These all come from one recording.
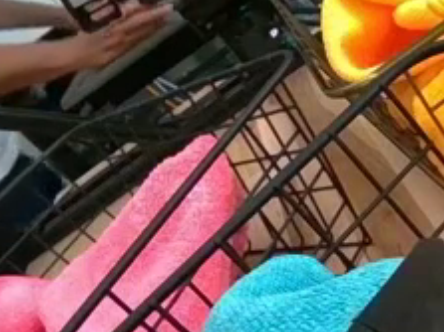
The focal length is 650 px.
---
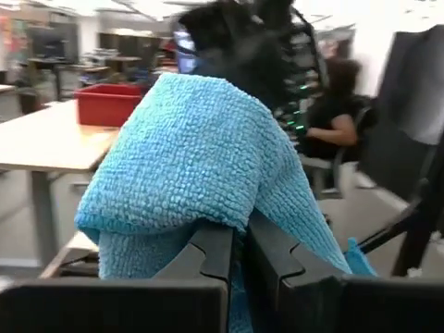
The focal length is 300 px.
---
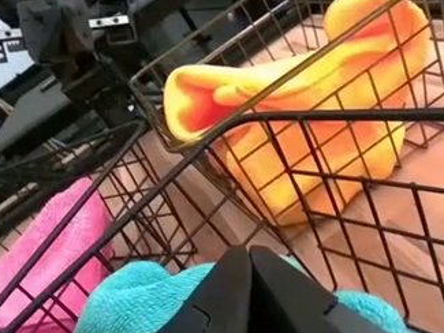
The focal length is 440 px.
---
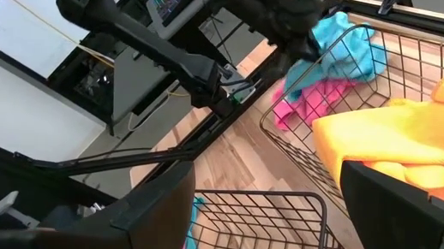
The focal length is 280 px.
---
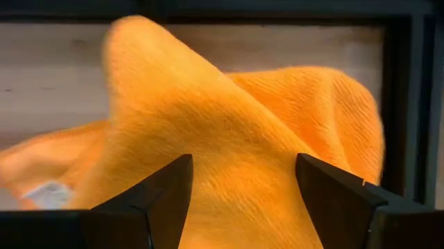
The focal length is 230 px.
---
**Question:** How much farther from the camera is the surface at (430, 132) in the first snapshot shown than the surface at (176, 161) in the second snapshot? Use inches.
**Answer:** 8.6

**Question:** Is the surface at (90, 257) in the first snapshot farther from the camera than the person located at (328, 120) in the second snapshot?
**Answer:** no

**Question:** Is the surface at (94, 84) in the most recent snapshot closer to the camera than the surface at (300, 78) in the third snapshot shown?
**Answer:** yes

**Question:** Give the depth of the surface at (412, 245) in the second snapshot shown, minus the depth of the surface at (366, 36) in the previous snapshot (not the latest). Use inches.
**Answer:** 4.6

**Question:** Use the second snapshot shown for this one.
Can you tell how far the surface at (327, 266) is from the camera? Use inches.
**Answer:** 2.6

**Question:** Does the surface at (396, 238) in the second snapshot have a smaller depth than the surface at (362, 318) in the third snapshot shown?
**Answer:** no

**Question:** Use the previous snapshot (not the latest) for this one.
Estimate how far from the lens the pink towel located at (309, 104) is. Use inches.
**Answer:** 20.2

